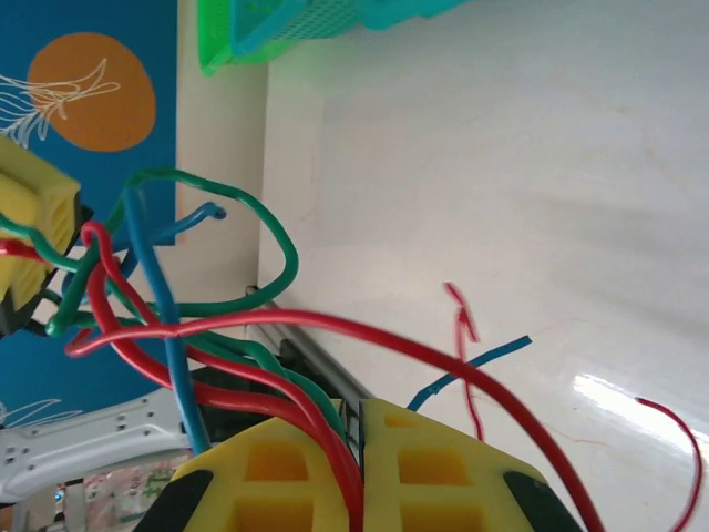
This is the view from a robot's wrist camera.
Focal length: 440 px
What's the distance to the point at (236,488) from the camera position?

approximately 60 millimetres

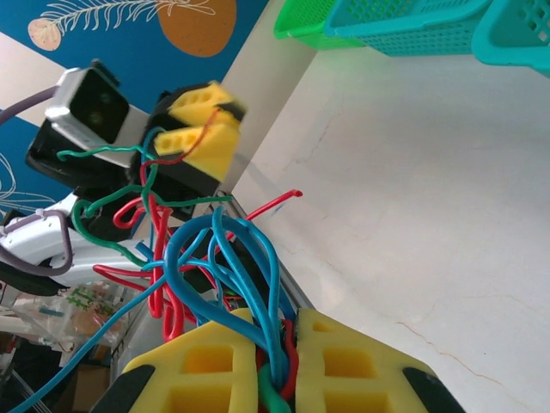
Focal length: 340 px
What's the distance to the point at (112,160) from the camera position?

approximately 276 millimetres

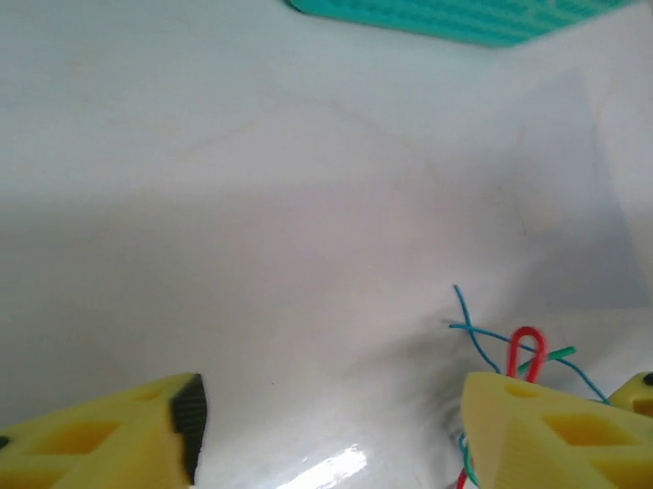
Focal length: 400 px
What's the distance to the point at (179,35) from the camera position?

approximately 154 millimetres

